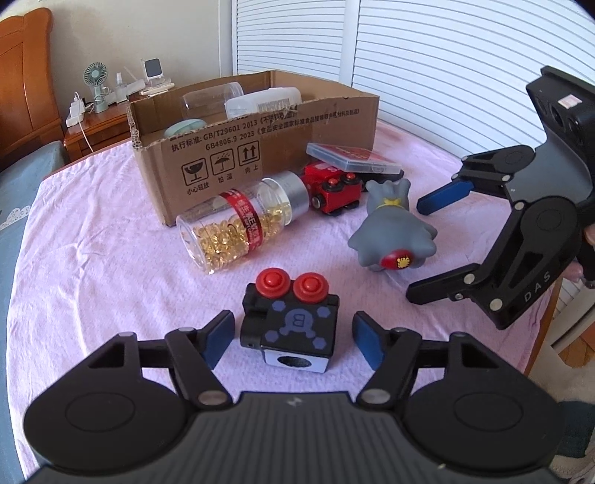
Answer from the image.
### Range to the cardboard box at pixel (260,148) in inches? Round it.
9

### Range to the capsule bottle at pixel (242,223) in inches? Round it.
7

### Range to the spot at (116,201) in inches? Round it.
10

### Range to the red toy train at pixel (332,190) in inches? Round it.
9

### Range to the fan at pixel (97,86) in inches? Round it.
28

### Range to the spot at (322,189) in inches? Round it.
9

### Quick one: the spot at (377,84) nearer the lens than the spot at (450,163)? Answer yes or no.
No.

